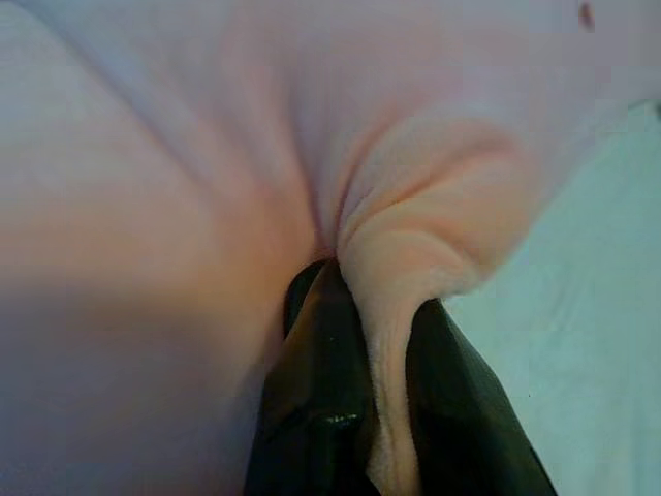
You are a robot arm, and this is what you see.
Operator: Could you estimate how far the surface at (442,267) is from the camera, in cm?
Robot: 7.3 cm or so.
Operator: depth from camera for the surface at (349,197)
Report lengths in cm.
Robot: That's 8.7 cm.
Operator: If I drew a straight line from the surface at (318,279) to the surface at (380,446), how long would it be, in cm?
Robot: Around 2.8 cm.
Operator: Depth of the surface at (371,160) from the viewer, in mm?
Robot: Roughly 90 mm.
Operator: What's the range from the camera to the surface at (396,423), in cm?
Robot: Somewhere near 6.1 cm.
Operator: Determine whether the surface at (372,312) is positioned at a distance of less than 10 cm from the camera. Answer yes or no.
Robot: Yes
